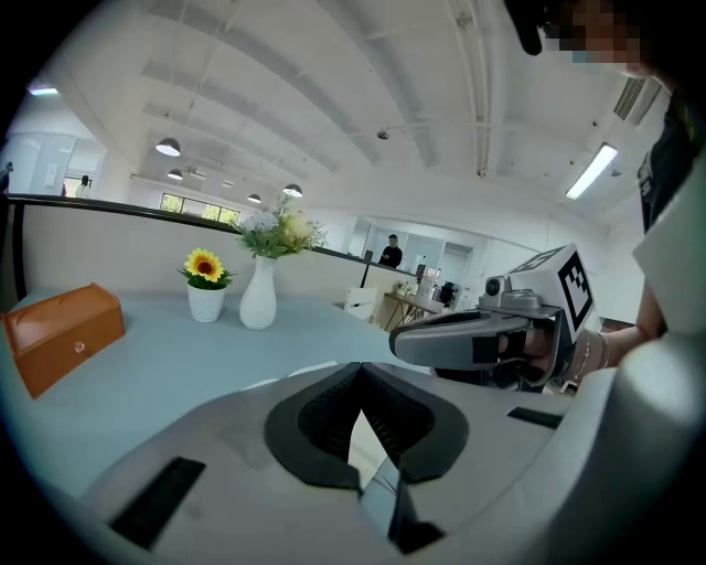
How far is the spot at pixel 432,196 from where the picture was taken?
317.6 centimeters
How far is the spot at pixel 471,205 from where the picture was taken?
278.6 centimeters
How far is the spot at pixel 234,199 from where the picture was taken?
440.3 centimeters
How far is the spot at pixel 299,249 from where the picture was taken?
42.4 centimeters
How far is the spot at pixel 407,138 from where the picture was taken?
251.9 centimeters
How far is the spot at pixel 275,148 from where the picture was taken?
345.9 centimeters
